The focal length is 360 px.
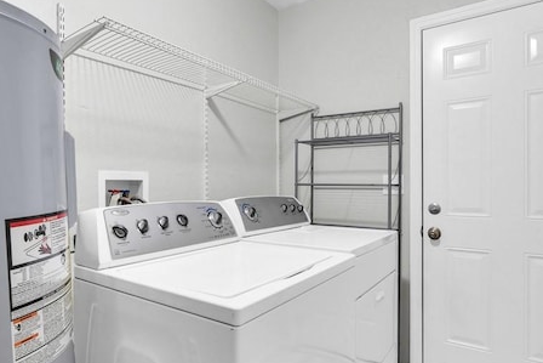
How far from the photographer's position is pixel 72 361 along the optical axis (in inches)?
29.2

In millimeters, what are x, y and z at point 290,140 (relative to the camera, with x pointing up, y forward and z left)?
(313, 2754, -132)

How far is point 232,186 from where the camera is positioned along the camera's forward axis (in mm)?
2263

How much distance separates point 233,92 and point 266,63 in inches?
20.3

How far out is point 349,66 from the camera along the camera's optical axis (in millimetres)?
2504

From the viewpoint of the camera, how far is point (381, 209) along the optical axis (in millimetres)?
2407

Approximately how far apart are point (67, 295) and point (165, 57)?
122 centimetres

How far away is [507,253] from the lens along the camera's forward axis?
2027 mm

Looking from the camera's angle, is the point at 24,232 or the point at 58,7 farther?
the point at 58,7

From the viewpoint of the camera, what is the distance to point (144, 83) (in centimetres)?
170

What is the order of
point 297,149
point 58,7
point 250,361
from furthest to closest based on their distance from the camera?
point 297,149 > point 58,7 > point 250,361

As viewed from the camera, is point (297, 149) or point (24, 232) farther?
point (297, 149)

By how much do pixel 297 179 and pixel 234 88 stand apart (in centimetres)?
83

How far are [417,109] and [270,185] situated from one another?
1084 mm

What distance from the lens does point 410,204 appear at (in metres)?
2.28

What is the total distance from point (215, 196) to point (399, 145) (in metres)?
1.18

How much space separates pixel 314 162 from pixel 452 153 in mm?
871

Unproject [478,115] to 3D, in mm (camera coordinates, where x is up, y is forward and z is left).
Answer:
(360, 2093, -1126)

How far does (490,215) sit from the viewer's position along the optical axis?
207 centimetres

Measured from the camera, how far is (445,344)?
2169mm

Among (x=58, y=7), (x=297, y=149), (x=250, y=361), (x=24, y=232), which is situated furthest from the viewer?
(x=297, y=149)

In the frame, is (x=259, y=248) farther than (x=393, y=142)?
No

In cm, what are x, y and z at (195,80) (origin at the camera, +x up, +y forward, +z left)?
(56, 198, 43)
